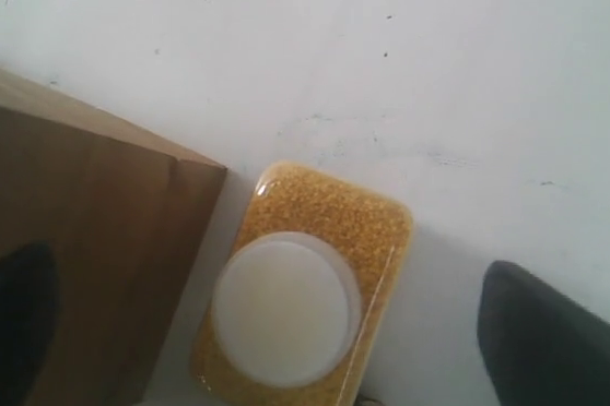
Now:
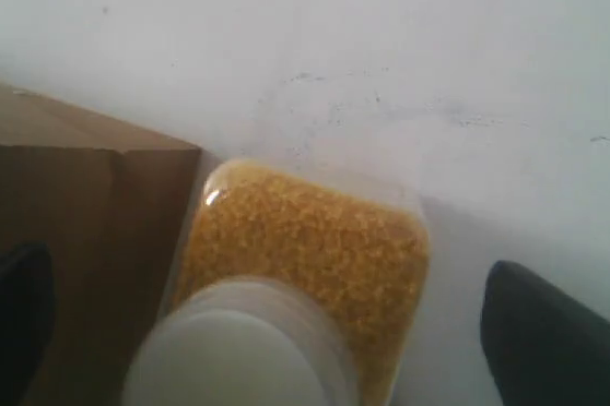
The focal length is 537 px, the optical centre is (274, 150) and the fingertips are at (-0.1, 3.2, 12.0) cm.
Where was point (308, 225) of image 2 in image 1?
[332, 205]
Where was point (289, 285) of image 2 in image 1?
[319, 239]
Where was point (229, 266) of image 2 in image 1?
[275, 230]
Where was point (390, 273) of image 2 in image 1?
[386, 240]
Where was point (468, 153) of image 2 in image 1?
[445, 188]
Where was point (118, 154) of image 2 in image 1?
[176, 161]
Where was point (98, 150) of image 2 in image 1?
[166, 154]
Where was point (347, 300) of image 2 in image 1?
[355, 255]
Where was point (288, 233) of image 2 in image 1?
[317, 210]
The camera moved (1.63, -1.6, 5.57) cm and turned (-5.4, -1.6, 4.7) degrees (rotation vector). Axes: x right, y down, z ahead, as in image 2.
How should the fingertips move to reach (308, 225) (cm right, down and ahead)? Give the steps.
Same point in image 1: (332, 205)
Lens distortion: small
Without the rotation = (332, 205) rotated by (5.4, 1.6, -4.7) degrees = (349, 149)
Disparity in y = 149 - 225 = -76 px
Pixels from centre = 149 - 150 = -1 px
Depth = (focal length * move down - pixels from centre * move ahead) / disparity = (537 * (-1.6) - (-1) * 5.57) / (-76) = (-859.2 - (-5.57)) / (-76) = -853.63 / (-76) = 11.2 cm
Right of the camera = (x - centre x) * depth / focal length = (308 - 274) * 11.2 / 537 = 0.7 cm
Down from the camera = (y - centre y) * depth / focal length = (225 - 150) * 11.2 / 537 = 1.6 cm
From the fingertips = (right, down, depth) - fingertips = (0.7, 1.6, 11.2) - (-0.1, 3.2, 12.0) = (0.8, -1.6, -0.8) cm
If I closed now, would that point be between the fingertips? no
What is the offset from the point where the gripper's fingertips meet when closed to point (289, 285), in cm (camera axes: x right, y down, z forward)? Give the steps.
Same point in image 1: (319, 239)
Lens distortion: small
Without the rotation = (319, 239) rotated by (5.4, 1.6, -4.7) degrees = (339, 183)
Disparity in y = 183 - 285 = -102 px
Pixels from centre = 183 - 150 = 33 px
Depth = (focal length * move down - pixels from centre * move ahead) / disparity = (537 * (-1.6) - 33 * 5.57) / (-102) = (-859.2 - 183.81) / (-102) = -1043.01 / (-102) = 10.2 cm
Right of the camera = (x - centre x) * depth / focal length = (289 - 274) * 10.2 / 537 = 0.3 cm
Down from the camera = (y - centre y) * depth / focal length = (285 - 150) * 10.2 / 537 = 2.6 cm
From the fingertips = (right, down, depth) - fingertips = (0.3, 2.6, 10.2) - (-0.1, 3.2, 12.0) = (0.4, -0.6, -1.8) cm
If I closed now, would that point be between the fingertips? maybe
